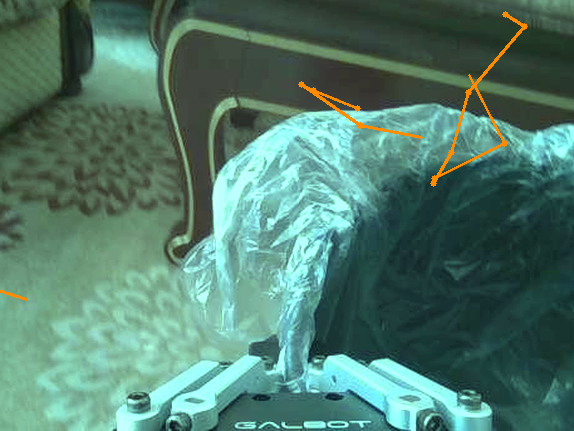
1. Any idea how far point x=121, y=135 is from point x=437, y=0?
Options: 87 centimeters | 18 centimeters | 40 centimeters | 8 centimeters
87 centimeters
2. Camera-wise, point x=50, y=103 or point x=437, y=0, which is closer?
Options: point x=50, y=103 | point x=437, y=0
point x=437, y=0
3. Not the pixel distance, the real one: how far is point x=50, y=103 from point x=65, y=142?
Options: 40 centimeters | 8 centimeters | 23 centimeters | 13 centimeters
23 centimeters
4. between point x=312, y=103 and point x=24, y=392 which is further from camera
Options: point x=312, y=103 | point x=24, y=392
point x=312, y=103
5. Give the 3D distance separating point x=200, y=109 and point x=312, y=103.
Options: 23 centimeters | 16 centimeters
16 centimeters
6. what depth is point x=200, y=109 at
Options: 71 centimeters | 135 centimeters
71 centimeters
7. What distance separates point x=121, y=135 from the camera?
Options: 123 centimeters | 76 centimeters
123 centimeters
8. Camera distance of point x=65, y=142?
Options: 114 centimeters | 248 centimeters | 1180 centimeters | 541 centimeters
114 centimeters
